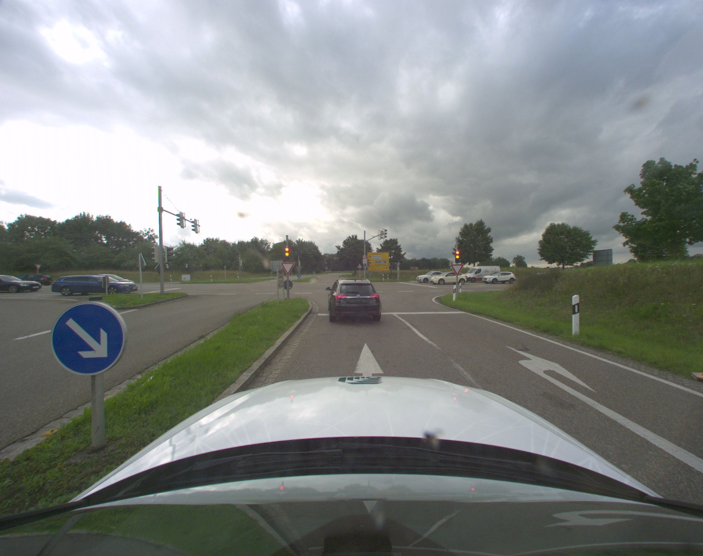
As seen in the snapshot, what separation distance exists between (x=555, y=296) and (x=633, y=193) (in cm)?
980

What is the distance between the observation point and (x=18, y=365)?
5.25 meters

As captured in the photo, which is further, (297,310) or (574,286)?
(574,286)

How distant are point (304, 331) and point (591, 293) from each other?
10.9m

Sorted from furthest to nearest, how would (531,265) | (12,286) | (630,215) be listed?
(531,265) → (12,286) → (630,215)

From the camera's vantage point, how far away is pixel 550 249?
52223 mm

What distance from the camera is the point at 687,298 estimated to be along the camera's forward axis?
7.14 m

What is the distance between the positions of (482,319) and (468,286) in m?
21.2

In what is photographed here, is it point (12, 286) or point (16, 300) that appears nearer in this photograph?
point (16, 300)

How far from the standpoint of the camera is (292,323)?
308 inches

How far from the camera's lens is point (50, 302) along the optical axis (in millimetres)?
16125

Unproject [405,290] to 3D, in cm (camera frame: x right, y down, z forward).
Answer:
(452, 127, 2449)

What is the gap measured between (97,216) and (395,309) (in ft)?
256

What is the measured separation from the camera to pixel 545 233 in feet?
177

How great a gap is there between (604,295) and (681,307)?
2641 mm

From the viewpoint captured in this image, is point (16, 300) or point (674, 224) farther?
point (16, 300)

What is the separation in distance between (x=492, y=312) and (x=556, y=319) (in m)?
2.03

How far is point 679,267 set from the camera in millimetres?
8296

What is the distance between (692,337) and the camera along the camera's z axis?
5843 millimetres

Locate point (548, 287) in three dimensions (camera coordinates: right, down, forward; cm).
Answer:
(928, 54, 1271)

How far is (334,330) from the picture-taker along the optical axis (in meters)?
7.83

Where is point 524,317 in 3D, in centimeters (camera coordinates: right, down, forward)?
(568, 138, 889)

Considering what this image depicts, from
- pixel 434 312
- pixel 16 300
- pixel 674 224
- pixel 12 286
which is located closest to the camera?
pixel 434 312
